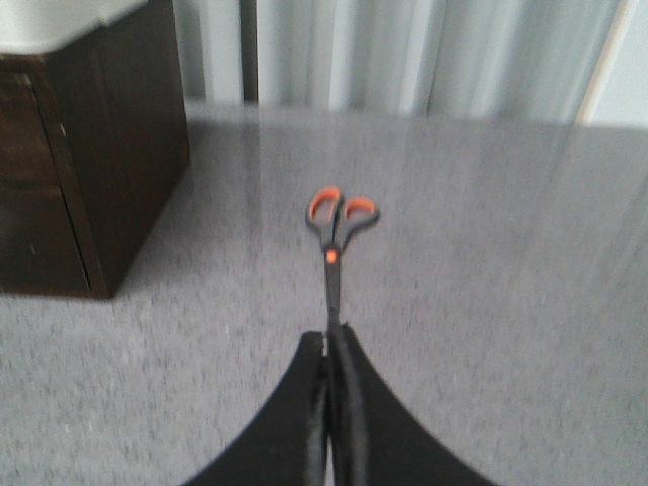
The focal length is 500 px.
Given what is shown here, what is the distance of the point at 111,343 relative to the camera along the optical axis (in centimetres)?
38.3

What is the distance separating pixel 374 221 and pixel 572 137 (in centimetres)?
39.4

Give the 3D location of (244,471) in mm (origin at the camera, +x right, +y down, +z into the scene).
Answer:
(-10, 30, 63)

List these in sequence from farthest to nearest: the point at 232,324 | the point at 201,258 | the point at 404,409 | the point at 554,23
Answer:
1. the point at 554,23
2. the point at 201,258
3. the point at 232,324
4. the point at 404,409

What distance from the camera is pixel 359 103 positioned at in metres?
0.772

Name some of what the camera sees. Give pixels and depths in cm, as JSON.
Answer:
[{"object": "scissors", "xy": [334, 228], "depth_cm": 51.2}]

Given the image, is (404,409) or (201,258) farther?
(201,258)

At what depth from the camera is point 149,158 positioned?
0.473 metres

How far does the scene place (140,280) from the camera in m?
0.439

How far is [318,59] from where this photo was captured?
73.3 cm

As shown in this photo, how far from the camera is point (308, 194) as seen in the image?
22.39 inches

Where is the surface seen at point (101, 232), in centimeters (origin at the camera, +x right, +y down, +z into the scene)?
(-16.9, 0.1, 38.6)

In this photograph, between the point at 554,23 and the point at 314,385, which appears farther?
the point at 554,23

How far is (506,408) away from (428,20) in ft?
1.744

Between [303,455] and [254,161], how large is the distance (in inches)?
22.67

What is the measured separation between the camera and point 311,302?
1.415ft

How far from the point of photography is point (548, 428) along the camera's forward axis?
34.7 cm

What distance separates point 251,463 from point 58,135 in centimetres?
31.5
